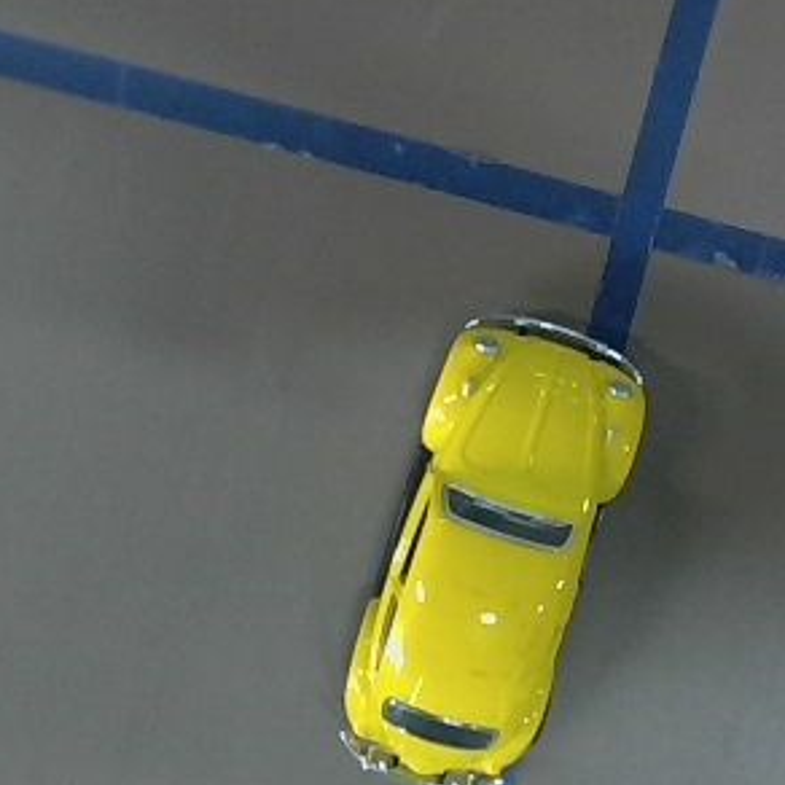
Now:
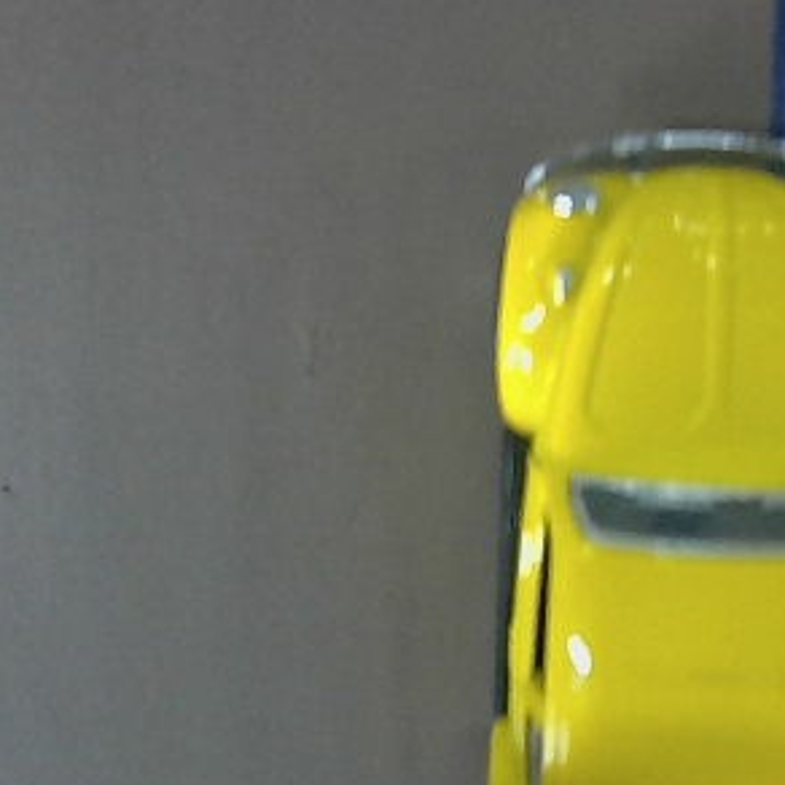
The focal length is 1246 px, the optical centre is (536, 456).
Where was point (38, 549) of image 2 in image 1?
out of view
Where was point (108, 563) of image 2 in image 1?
out of view
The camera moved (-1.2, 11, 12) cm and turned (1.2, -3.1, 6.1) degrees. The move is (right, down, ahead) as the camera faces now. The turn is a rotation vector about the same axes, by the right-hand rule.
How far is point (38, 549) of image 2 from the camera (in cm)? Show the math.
Match in image 1: out of view, so can't triangulate
Depth by eye ≈ 16.5 cm
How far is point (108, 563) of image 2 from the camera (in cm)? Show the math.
Match in image 1: out of view, so can't triangulate
Depth by eye ≈ 16.5 cm
